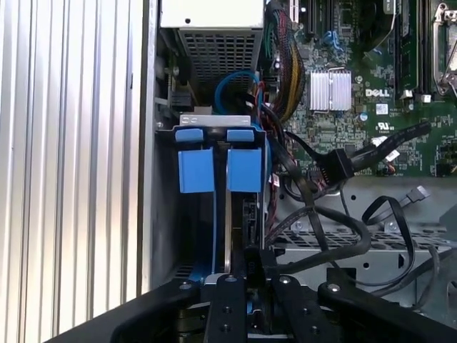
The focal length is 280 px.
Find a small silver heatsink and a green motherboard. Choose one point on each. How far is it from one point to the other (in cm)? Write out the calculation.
Small silver heatsink: pixel (330, 86), depth ≈ 30.1 cm
Green motherboard: pixel (380, 112), depth ≈ 30.7 cm
Gap in the image plane ≈ 6.2 cm
Depth gap = 30.7 − 30.1 = 0.6 cm
Straight-line distance = √(gap in the image plane² + depth gap²) = √(6.2² + 0.6²) = 6.2 cm
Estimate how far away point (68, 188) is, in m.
0.333
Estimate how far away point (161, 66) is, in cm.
18.1
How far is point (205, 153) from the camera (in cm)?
17.4
